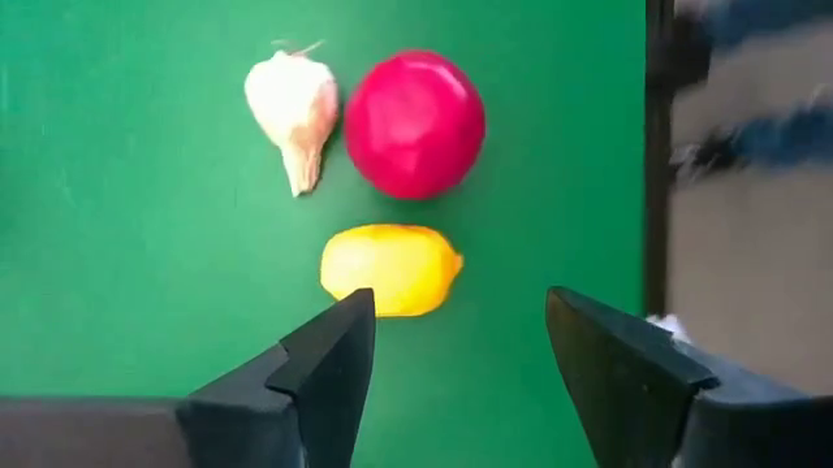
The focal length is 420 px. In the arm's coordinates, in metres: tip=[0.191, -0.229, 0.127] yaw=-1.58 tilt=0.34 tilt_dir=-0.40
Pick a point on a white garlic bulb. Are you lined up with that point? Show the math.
White garlic bulb: at (293, 105)
Going straight down, the gripper lands at: (416, 271)
Gap right in the picture ≈ -0.058 m
Gap up in the picture ≈ 0.077 m
Picture right, in the arm's axes = (cos(yaw), sin(yaw)) = (cos(-1.58), sin(-1.58)) = (-0.009, -1.000)
Picture up, in the arm's axes = (-sin(yaw), cos(yaw)) = (1.000, -0.009)
Move = gap right · picture right + gap up · picture up = -0.058 · (-0.009, -1.000) + 0.077 · (1.000, -0.009) = (0.078, 0.057) m
Goal = tip + move = (0.191, -0.229) + (0.078, 0.057) = (0.269, -0.172) m
Length of the move = √(0.078² + 0.057²) = 0.097 m
Lined up (within 0.02 m)? 0.097 ≥ 0.02, so no
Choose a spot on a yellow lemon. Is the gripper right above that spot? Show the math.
Yellow lemon: at (389, 271)
Going straight down, the gripper lands at: (416, 271)
Gap right in the picture ≈ -0.013 m
Gap up in the picture ≈ 0.000 m
Picture right, in the arm's axes = (cos(yaw), sin(yaw)) = (cos(-1.58), sin(-1.58)) = (-0.009, -1.000)
Picture up, in the arm's axes = (-sin(yaw), cos(yaw)) = (1.000, -0.009)
Move = gap right · picture right + gap up · picture up = -0.013 · (-0.009, -1.000) + 0.000 · (1.000, -0.009) = (0.000, 0.013) m
Goal = tip + move = (0.191, -0.229) + (0.000, 0.013) = (0.191, -0.216) m
Length of the move = √(0.000² + 0.013²) = 0.013 m
Lined up (within 0.02 m)? 0.013 < 0.02, so yes
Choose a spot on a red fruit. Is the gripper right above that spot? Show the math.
Red fruit: at (415, 124)
Going straight down, the gripper lands at: (416, 271)
Gap right in the picture ≈ -0.003 m
Gap up in the picture ≈ 0.065 m
Picture right, in the arm's axes = (cos(yaw), sin(yaw)) = (cos(-1.58), sin(-1.58)) = (-0.009, -1.000)
Picture up, in the arm's axes = (-sin(yaw), cos(yaw)) = (1.000, -0.009)
Move = gap right · picture right + gap up · picture up = -0.003 · (-0.009, -1.000) + 0.065 · (1.000, -0.009) = (0.065, 0.002) m
Goal = tip + move = (0.191, -0.229) + (0.065, 0.002) = (0.256, -0.227) m
Length of the move = √(0.065² + 0.002²) = 0.065 m
Lined up (within 0.02 m)? 0.065 ≥ 0.02, so no
